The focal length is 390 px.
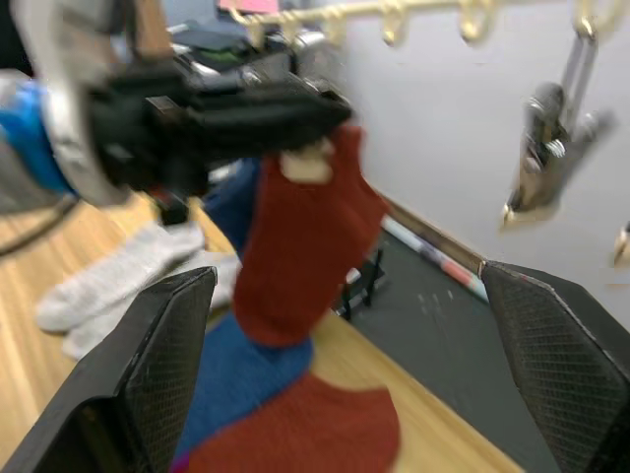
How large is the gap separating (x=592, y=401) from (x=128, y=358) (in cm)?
7.6

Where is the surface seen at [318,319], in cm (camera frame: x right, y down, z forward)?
(0.2, 7.0, 33.0)

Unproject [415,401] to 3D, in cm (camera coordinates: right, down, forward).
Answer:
(8.0, 13.1, 30.7)

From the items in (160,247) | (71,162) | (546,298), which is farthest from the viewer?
(160,247)

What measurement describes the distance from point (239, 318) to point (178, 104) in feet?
0.666

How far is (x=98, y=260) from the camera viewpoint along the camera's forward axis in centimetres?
43.7

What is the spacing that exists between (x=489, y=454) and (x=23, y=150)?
34.4cm

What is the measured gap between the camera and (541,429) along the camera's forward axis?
7.8 cm

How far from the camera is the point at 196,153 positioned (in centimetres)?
16.4

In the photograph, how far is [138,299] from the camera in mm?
78

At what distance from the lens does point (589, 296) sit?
0.244 ft

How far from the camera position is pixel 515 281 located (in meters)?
0.088

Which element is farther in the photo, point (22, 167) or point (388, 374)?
point (388, 374)

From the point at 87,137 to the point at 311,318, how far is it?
0.224 meters

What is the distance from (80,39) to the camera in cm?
15.1

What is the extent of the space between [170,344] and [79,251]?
0.455m

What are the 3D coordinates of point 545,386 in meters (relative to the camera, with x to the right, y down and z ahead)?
(0.046, 0.030, 0.076)

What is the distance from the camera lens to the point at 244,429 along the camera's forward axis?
29.1cm

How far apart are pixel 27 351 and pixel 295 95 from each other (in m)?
0.355

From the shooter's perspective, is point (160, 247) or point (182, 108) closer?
point (182, 108)

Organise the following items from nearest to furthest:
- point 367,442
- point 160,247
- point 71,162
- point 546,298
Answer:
point 546,298
point 71,162
point 367,442
point 160,247

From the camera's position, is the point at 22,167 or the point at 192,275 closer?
the point at 192,275

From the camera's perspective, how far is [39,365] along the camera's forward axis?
0.342 metres
